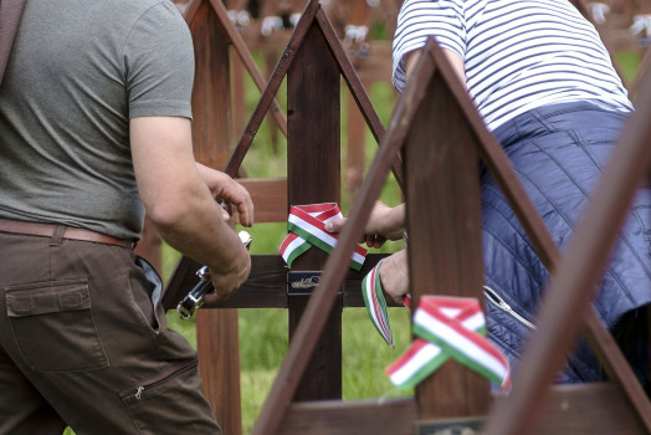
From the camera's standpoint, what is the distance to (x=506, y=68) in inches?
253

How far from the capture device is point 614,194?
2736 millimetres

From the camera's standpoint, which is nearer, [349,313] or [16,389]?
[16,389]

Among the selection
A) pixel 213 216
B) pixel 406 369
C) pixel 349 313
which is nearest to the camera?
pixel 406 369

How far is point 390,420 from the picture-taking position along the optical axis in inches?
178

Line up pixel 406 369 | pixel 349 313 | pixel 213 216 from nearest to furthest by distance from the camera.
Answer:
pixel 406 369 → pixel 213 216 → pixel 349 313

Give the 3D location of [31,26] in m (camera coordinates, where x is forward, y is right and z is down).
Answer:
(6.32, -0.54, -0.35)

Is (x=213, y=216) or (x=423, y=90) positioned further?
(x=213, y=216)

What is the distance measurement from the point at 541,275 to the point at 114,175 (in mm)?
859

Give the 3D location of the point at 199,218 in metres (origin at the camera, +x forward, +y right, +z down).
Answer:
(6.30, -0.23, 0.00)

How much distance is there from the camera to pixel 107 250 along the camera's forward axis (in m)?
6.47

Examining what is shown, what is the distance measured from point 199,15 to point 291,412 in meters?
6.04

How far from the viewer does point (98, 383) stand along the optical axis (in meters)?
6.47

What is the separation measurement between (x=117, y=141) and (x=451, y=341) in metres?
2.27

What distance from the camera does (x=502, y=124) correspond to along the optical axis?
250 inches

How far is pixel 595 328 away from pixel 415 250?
1.01 ft

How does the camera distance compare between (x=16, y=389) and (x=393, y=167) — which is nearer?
(x=393, y=167)

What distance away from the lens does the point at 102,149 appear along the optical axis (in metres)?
6.48

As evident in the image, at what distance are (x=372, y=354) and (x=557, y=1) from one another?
7668 millimetres

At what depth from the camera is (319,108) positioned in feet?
23.7

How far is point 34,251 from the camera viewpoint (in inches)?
252

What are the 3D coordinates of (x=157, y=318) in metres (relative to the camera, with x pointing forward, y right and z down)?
(6.60, -0.33, 0.20)

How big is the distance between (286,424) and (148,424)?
2.15 meters
